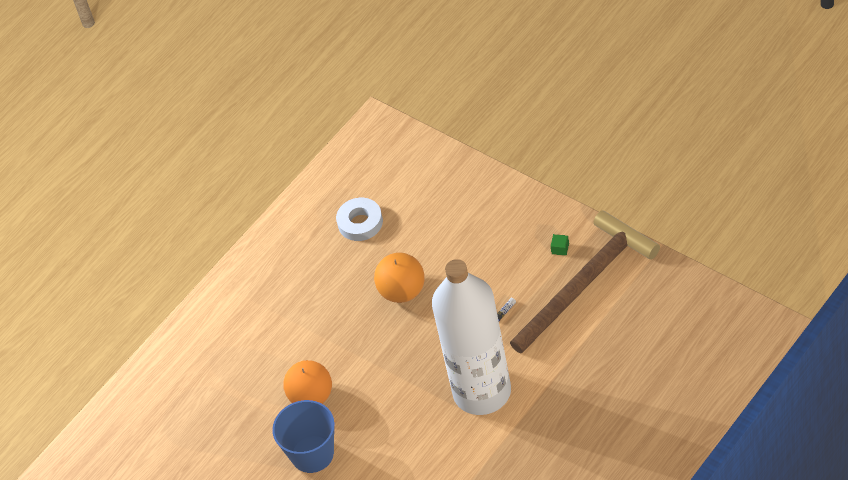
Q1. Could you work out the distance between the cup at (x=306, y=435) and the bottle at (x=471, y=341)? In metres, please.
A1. 0.33

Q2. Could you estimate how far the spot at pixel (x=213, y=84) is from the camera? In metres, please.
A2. 4.98

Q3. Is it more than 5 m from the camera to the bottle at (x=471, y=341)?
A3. no

